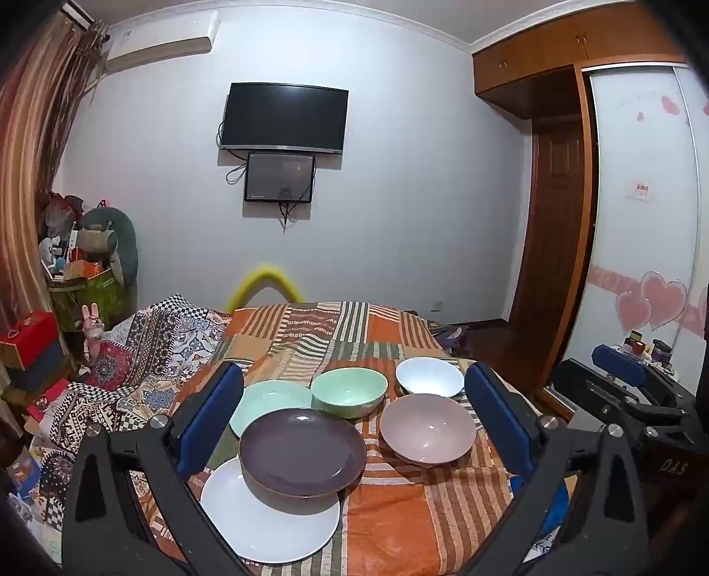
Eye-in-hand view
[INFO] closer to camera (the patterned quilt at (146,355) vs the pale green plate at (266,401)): The pale green plate.
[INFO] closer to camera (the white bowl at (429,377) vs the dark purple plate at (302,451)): The dark purple plate.
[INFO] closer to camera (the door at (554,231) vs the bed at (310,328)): The bed.
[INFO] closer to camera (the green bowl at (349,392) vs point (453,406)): Point (453,406).
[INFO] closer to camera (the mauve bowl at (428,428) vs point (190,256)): The mauve bowl at (428,428).
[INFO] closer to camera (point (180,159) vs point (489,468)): Point (489,468).
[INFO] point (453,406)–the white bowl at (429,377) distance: 6 in.
